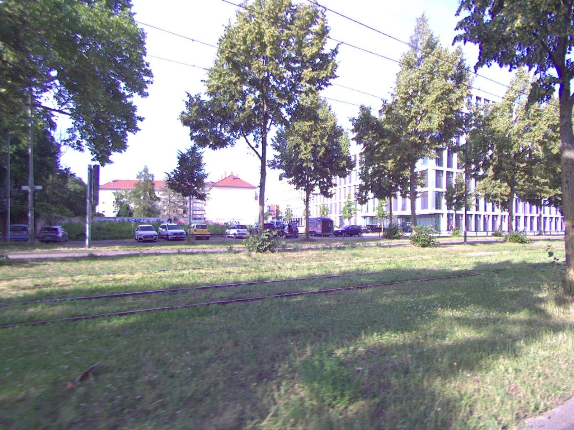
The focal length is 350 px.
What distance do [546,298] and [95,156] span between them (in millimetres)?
27894

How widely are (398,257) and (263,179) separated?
21.1 ft

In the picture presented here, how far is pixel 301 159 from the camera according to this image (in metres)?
28.6

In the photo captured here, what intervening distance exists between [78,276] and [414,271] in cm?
842

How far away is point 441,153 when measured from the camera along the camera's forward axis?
59867mm

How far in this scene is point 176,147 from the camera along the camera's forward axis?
79.1 ft

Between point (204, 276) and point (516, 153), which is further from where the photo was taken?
point (516, 153)

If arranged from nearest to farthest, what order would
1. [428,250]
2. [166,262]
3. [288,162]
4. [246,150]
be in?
[166,262] < [246,150] < [428,250] < [288,162]

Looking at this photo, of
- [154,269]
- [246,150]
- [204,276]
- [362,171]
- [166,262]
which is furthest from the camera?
[362,171]

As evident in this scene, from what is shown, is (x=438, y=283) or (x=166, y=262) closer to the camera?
(x=438, y=283)

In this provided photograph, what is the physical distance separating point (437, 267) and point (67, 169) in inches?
3422

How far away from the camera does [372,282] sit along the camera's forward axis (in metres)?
7.90

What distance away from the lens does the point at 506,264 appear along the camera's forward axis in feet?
37.1

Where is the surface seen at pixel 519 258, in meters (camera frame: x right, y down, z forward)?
(8.34, 1.51, 12.96)

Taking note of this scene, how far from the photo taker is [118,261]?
11223mm

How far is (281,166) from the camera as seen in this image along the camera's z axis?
28370 millimetres

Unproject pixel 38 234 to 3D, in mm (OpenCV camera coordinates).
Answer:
(-20045, 1491, 27833)

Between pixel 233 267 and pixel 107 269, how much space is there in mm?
3504

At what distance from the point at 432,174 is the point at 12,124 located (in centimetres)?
5536

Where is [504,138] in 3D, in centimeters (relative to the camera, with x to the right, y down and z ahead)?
(1474, -501, 2451)

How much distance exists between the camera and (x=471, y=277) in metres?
8.76

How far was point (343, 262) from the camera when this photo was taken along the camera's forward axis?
37.8ft
